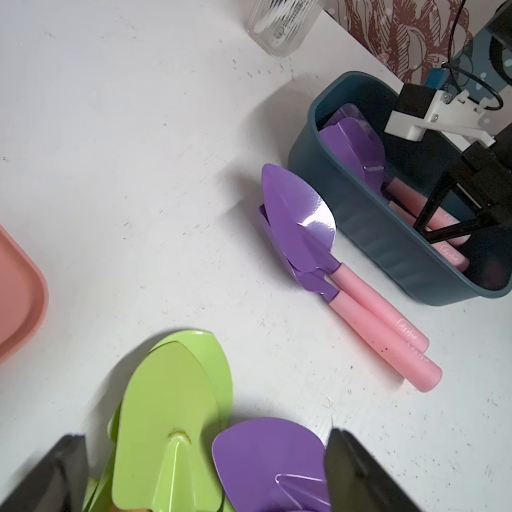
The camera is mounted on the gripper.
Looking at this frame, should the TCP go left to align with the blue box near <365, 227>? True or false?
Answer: False.
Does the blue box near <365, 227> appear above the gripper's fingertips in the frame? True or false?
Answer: True.
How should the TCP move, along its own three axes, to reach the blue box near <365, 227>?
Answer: 15.3 cm right; 5.1 cm down; 24.9 cm forward.
